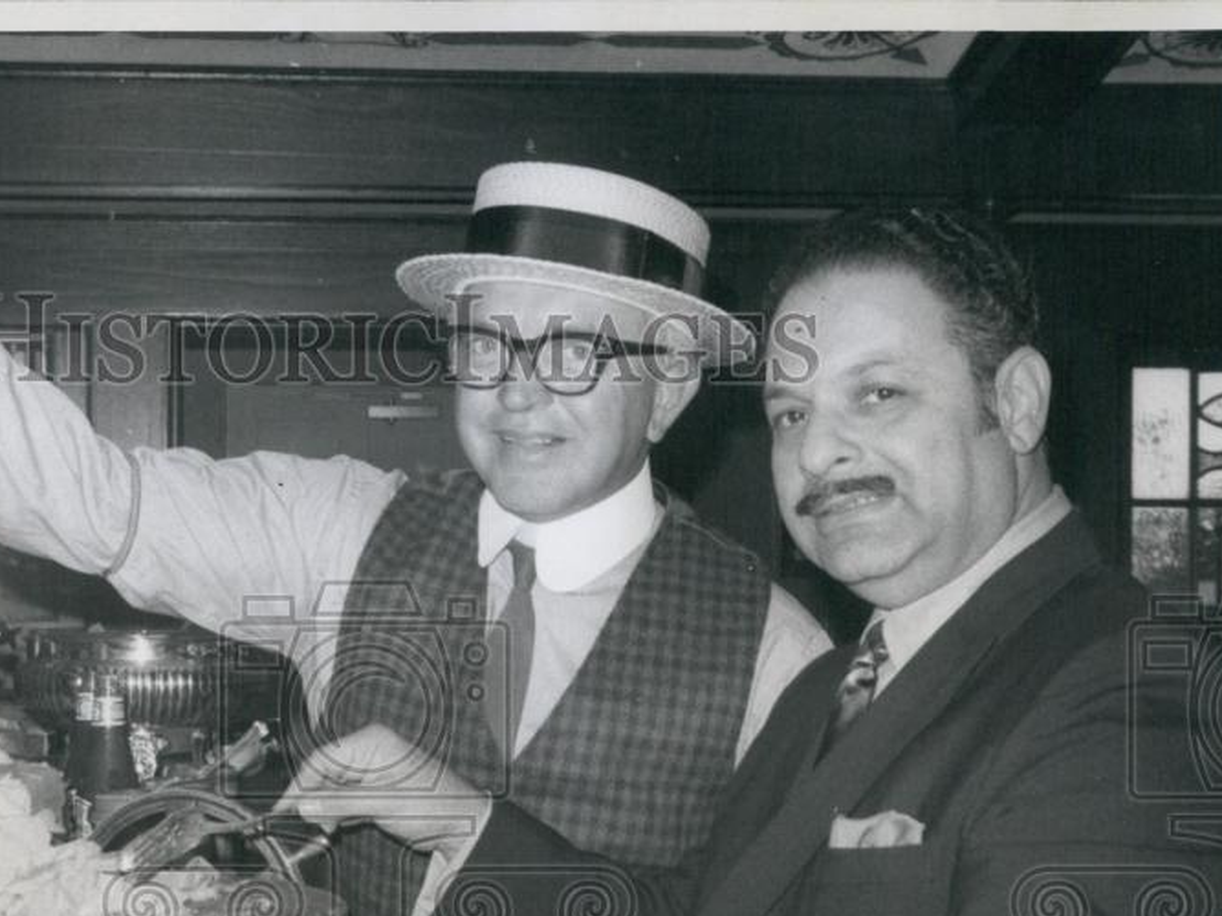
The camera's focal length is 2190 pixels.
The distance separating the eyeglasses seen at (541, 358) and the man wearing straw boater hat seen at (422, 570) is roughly 19 centimeters.
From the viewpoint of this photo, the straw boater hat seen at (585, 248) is 157 centimeters away.
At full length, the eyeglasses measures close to 15 centimeters.
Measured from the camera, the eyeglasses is 158 centimeters away.
